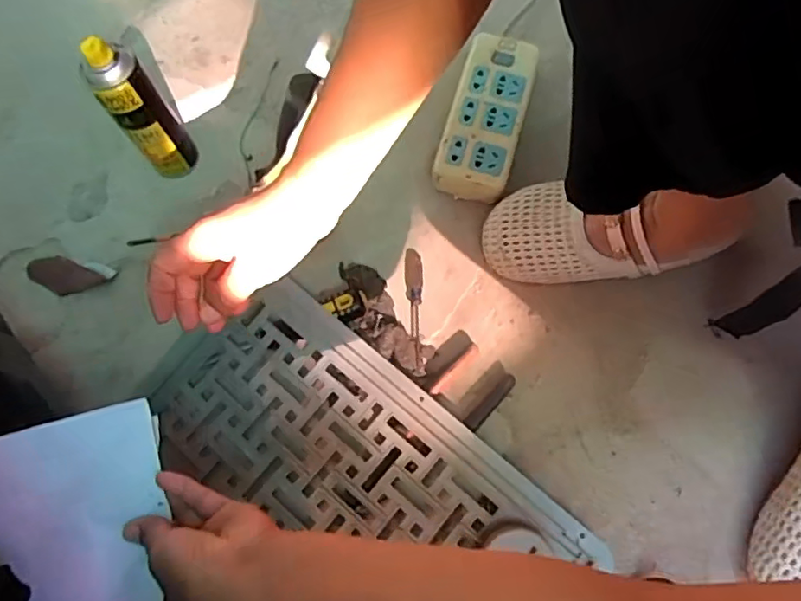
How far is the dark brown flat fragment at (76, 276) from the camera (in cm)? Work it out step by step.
Edges: (27, 263), (111, 281)
Real span ≈ 8.9 cm
Apparent span = √((111 − 27)² + (281 − 263)²) = 86 px
Focal length ≈ 580 px
Depth = focal length × real span ÷ apparent span = 580 × 8.9 ÷ 86 = 60.0 cm
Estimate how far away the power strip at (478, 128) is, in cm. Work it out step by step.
Edges: (507, 37), (463, 199)
Real span ≈ 18.0 cm
Apparent span = √((507 − 463)² + (199 − 37)²) = 168 px
Depth = focal length × real span ÷ apparent span = 580 × 18.0 ÷ 168 = 62.1 cm
